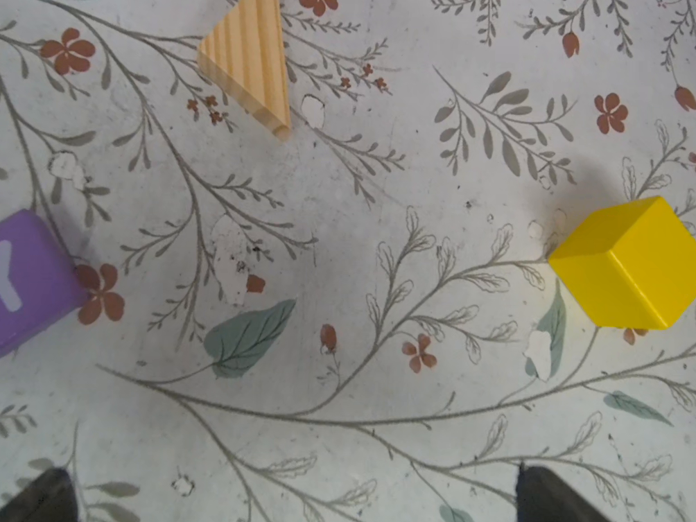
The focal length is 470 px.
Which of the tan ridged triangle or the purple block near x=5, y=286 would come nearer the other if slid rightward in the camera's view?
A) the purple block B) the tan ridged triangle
A) the purple block
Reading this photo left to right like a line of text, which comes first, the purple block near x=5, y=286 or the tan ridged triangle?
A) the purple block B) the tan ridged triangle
A) the purple block
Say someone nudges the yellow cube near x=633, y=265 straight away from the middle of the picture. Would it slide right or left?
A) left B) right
B) right
